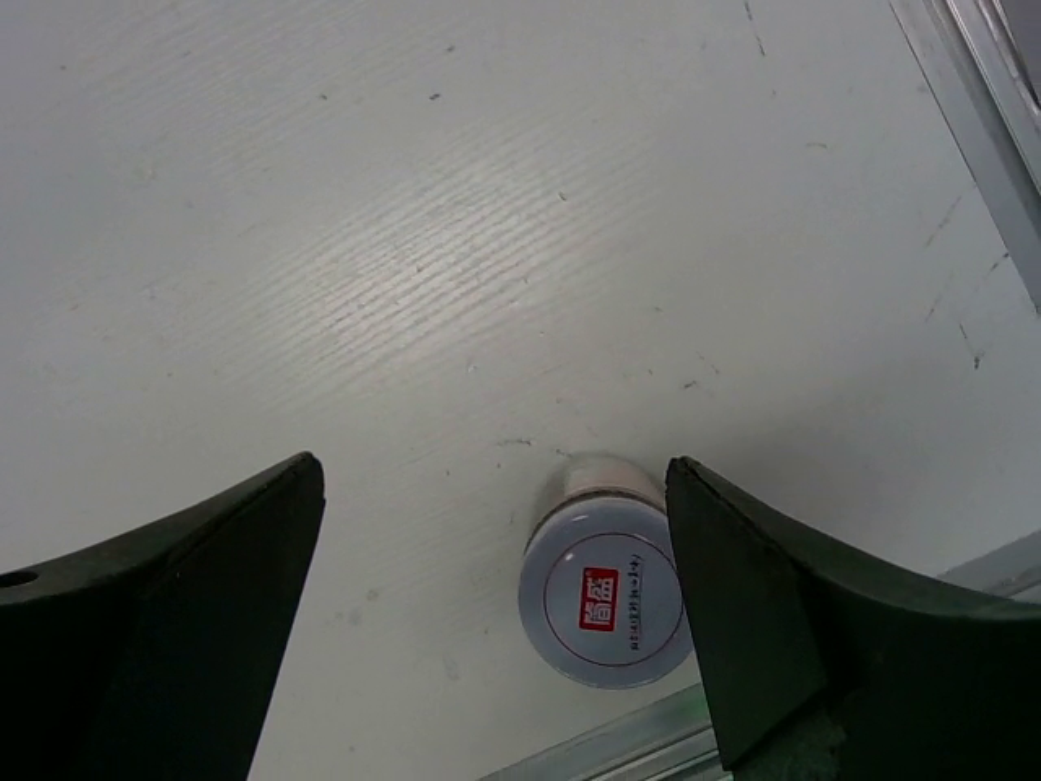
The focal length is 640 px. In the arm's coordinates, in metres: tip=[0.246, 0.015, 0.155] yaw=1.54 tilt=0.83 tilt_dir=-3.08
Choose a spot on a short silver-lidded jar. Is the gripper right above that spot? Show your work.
Short silver-lidded jar: pixel (602, 601)
Spot straight below the gripper: (538, 416)
Gap right in the picture ≈ 0.028 m
Gap up in the picture ≈ -0.050 m
Picture right, in the arm's axes = (cos(yaw), sin(yaw)) = (cos(1.54), sin(1.54)) = (0.031, 1.000)
Picture up, in the arm's axes = (-sin(yaw), cos(yaw)) = (-1.000, 0.031)
Move = gap right × picture right + gap up × picture up = 0.028 × (0.031, 1.000) + (-0.050) × (-1.000, 0.031) = (0.051, 0.026) m
Goal = tip + move = (0.246, 0.015) + (0.051, 0.026) = (0.297, 0.041) m
Length of the move = √(0.051² + 0.026²) = 0.057 m
Lined up (within 0.02 m)? 0.057 ≥ 0.02, so no
